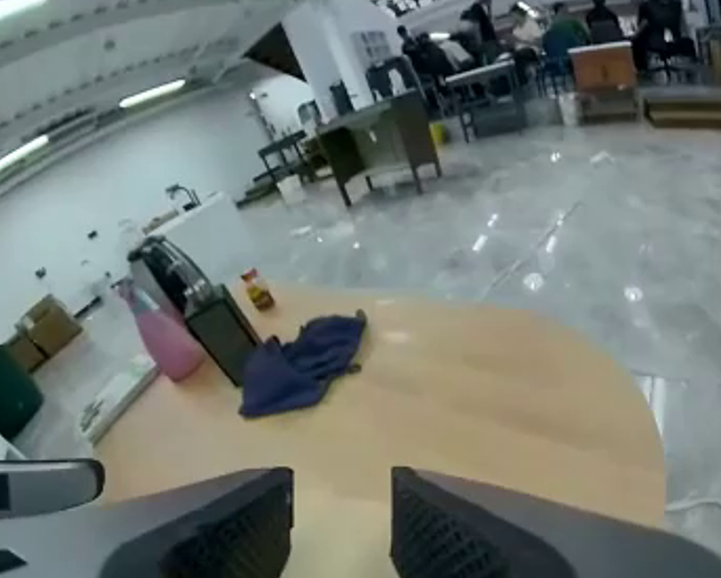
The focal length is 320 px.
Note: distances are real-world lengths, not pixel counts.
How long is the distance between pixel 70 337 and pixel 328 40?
5.542m

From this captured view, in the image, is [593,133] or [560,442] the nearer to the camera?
[560,442]

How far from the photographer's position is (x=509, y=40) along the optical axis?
132.21 inches

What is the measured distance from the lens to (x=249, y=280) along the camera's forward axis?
57.0 cm

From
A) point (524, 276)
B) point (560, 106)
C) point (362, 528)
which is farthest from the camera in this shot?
point (560, 106)

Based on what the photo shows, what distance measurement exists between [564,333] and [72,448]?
2191mm

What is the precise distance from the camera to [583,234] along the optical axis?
128.1 centimetres

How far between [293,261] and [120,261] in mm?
4595

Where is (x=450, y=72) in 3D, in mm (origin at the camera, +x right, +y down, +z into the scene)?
(1234, -2908, 3767)

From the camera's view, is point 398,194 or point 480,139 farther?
point 480,139

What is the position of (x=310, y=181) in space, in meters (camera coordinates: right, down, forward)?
(-0.841, -1.837, 5.209)

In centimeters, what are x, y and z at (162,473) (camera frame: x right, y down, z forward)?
(-25.6, 24.0, 32.4)

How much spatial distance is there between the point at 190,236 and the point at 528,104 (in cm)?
391.7

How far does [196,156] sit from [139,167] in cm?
110.1

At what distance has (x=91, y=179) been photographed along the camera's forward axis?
13.933 feet

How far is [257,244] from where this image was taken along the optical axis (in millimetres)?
3089

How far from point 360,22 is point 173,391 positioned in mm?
6186

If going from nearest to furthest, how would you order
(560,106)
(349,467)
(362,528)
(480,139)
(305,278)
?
(362,528) → (349,467) → (305,278) → (560,106) → (480,139)

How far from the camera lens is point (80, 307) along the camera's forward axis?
4343 mm

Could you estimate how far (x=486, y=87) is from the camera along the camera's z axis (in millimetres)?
3436

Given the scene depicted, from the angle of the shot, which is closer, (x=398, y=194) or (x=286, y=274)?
(x=286, y=274)

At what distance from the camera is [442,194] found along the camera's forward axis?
2314mm

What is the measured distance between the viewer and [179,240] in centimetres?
255.3
